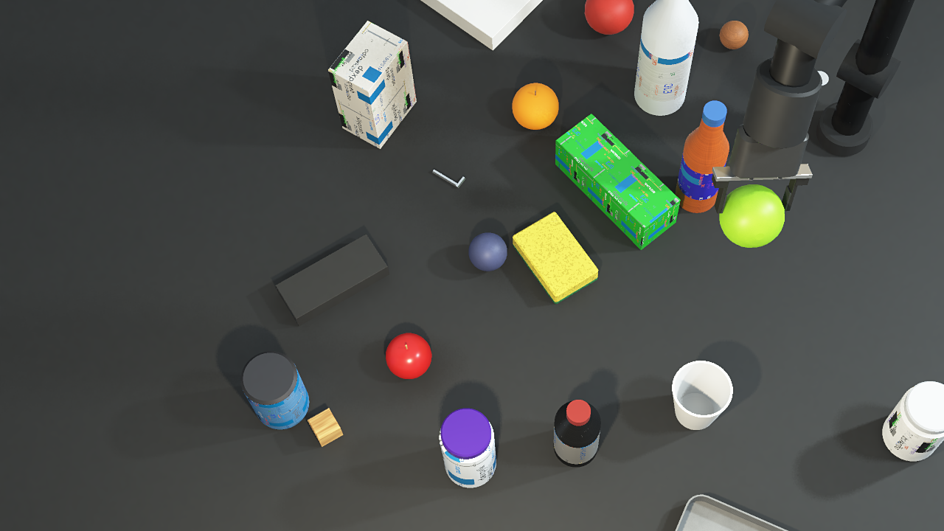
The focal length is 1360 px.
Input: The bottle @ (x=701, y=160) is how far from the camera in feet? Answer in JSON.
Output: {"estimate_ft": 6}
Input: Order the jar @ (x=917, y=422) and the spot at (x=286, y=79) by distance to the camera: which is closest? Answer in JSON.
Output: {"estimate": "jar @ (x=917, y=422)"}
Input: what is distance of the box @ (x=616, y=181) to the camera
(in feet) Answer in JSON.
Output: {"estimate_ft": 6}
